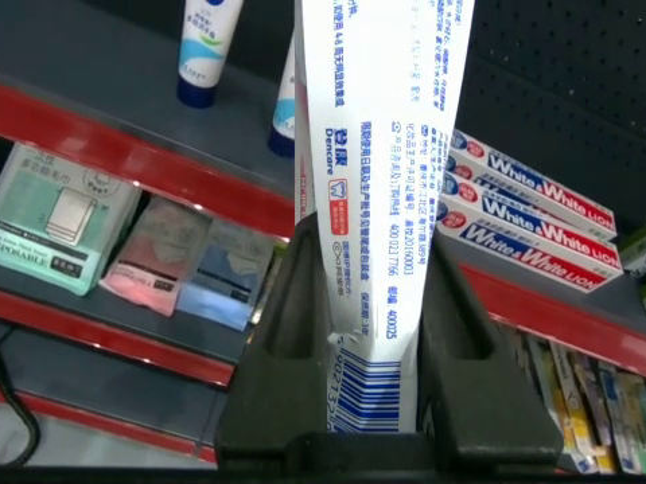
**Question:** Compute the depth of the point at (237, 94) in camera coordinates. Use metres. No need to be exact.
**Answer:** 0.44 metres from the camera.

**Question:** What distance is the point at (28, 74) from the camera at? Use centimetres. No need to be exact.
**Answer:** 36 centimetres or so.

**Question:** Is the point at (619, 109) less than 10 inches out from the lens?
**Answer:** no

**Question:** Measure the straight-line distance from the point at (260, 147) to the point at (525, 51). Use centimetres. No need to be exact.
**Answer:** Approximately 38 centimetres.

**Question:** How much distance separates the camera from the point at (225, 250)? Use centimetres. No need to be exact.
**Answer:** Approximately 78 centimetres.

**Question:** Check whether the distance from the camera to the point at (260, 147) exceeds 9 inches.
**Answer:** yes

